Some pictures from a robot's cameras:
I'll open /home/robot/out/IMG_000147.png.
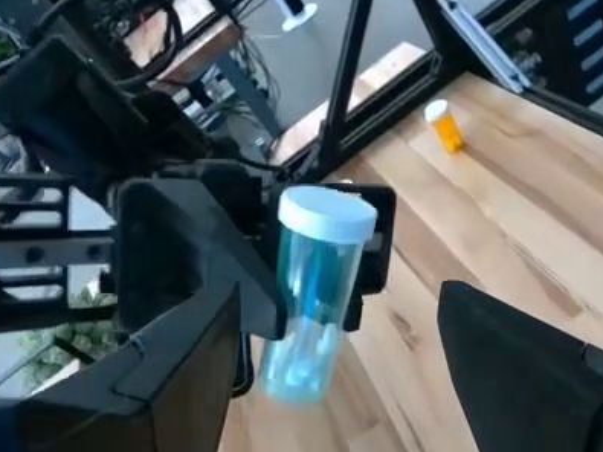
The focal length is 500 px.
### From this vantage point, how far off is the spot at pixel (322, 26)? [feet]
10.0

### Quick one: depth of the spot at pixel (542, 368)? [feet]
0.2

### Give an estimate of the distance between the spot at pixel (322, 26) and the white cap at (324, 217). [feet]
10.4

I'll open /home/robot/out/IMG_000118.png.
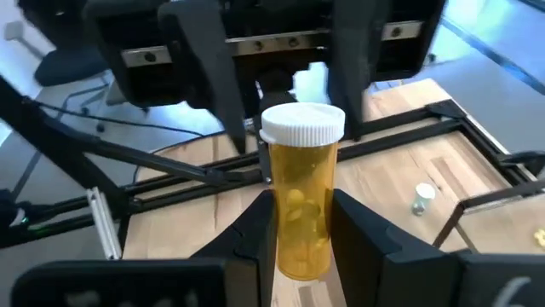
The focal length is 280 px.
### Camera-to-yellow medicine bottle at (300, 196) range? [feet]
0.3

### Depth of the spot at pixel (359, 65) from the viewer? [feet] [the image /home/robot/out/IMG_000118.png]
0.4

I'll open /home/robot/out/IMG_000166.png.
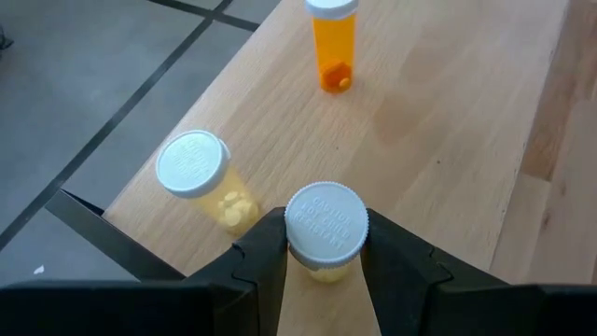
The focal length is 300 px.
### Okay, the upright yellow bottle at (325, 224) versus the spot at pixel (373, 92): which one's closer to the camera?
upright yellow bottle at (325, 224)

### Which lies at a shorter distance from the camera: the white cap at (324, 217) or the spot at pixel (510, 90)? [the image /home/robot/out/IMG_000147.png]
white cap at (324, 217)

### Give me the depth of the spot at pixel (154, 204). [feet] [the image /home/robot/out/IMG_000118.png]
1.9

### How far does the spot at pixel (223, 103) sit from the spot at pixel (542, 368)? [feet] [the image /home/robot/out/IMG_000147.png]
8.6

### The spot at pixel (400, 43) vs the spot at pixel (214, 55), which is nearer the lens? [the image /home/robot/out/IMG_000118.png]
spot at pixel (214, 55)

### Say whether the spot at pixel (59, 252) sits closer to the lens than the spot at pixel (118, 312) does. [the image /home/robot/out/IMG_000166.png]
no

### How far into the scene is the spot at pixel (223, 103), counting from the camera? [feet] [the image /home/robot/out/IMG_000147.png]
8.4

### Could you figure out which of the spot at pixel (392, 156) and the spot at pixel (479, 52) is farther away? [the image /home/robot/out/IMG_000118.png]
spot at pixel (479, 52)

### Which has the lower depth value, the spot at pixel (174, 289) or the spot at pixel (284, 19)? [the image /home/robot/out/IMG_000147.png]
spot at pixel (174, 289)

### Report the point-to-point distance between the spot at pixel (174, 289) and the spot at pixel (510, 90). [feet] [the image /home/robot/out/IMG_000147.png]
1.7

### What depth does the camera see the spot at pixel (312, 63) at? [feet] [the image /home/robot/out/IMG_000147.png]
9.1

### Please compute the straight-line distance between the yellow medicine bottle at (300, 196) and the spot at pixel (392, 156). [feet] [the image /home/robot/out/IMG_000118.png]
1.7

